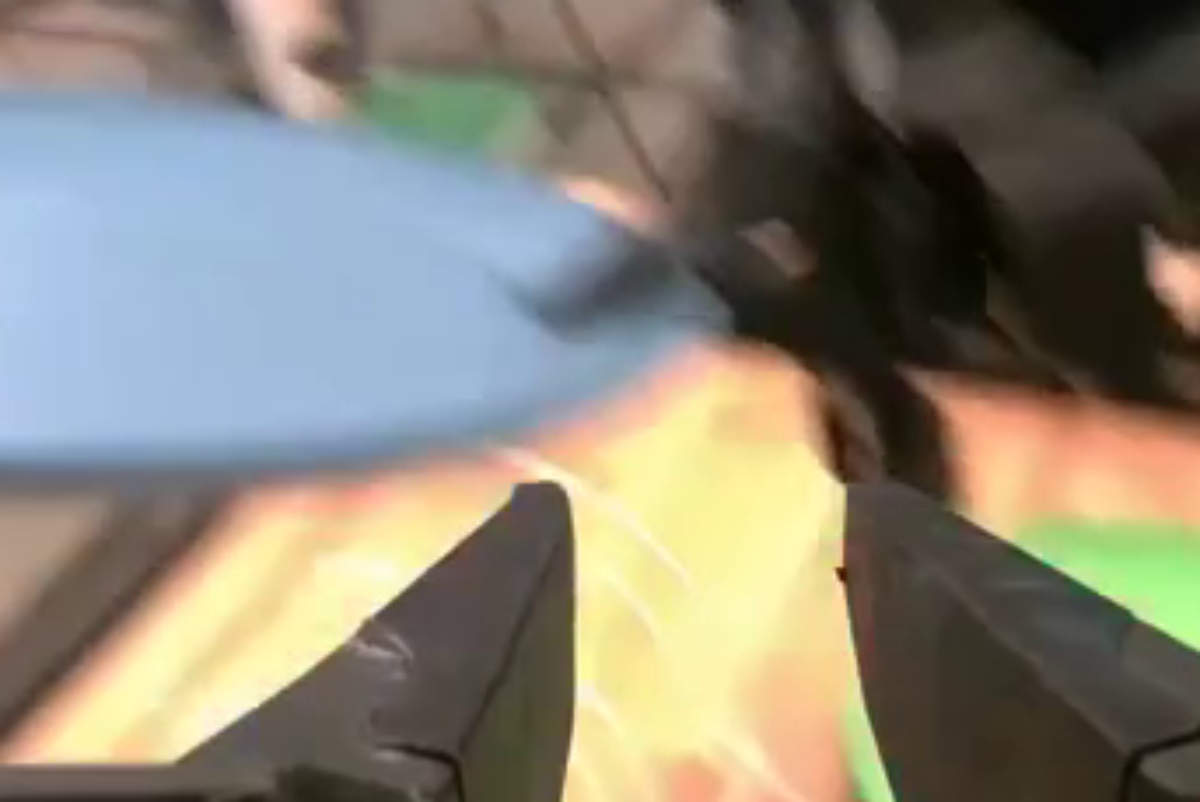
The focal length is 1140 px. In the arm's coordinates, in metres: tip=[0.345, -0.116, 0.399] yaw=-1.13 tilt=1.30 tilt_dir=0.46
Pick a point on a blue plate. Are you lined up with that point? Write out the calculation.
Blue plate: pixel (1, 274)
Spot straight below the gripper: below the picture
Offset right in the picture ≈ -0.136 m
Offset up in the picture ≈ 0.116 m
Picture right, in the arm's axes = (cos(yaw), sin(yaw)) = (cos(-1.13), sin(-1.13)) = (0.427, -0.904)
Picture up, in the arm's axes = (-sin(yaw), cos(yaw)) = (0.904, 0.427)
Move = offset right × picture right + offset up × picture up = -0.136 × (0.427, -0.904) + 0.116 × (0.904, 0.427) = (0.047, 0.172) m
Target = tip + move = (0.345, -0.116) + (0.047, 0.172) = (0.392, 0.056) m
Distance to move = √(0.047² + 0.172²) = 0.178 m
Lined up (within 0.02 m)? 0.178 ≥ 0.02, so no
